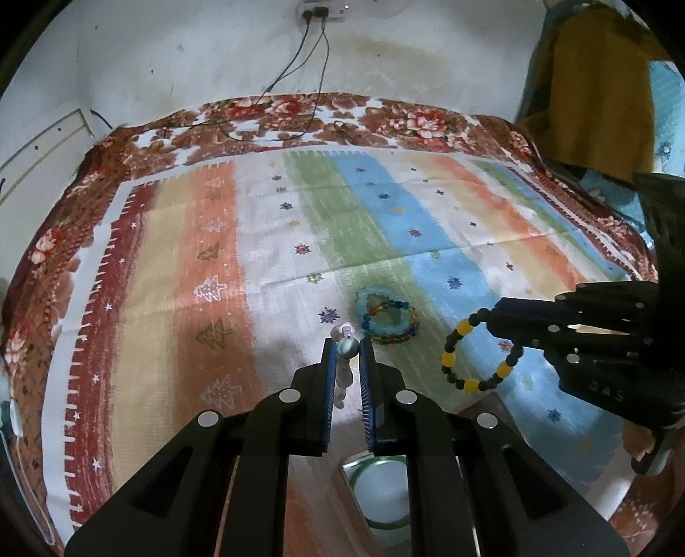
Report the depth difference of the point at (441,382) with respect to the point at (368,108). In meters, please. -0.563 m
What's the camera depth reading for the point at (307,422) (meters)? 0.071 m
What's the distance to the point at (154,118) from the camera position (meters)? 0.667 m
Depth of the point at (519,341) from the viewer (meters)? 0.134 m
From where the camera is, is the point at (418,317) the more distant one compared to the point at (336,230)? Nope
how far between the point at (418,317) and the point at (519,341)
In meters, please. 0.183 m
